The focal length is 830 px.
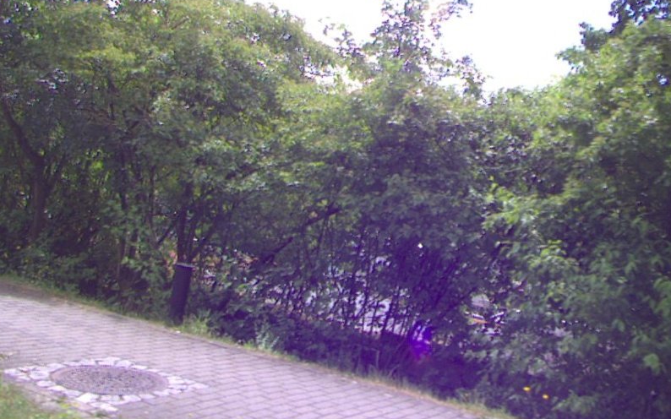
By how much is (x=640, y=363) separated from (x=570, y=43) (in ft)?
8.17

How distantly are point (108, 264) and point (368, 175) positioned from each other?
14.5 feet

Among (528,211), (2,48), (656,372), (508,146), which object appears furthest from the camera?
(2,48)

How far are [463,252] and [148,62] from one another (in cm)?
396

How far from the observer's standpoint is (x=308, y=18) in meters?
11.0

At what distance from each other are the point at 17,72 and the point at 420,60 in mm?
4582

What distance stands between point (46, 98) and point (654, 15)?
7.53 metres

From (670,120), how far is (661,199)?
2.72ft

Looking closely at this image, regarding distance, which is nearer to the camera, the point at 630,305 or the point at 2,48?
the point at 630,305

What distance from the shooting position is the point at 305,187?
27.8ft

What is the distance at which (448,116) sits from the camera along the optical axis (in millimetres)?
7891

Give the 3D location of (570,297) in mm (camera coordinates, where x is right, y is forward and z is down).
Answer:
(1862, 6473, 671)

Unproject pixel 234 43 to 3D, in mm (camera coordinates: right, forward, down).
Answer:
(-1145, 9627, -1830)

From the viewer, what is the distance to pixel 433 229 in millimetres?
7490

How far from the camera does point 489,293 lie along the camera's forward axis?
8.90 meters

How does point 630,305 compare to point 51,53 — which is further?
point 51,53

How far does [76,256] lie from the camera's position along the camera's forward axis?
42.3 ft

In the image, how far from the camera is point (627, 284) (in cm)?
591

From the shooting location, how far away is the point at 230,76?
962 cm

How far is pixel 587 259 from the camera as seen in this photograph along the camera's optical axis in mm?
6727

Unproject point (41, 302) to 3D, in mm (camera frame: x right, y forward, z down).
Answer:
(-2642, 7788, 809)

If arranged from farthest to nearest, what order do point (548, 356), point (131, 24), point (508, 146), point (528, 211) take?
point (131, 24)
point (508, 146)
point (548, 356)
point (528, 211)

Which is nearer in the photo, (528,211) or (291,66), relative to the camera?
(528,211)
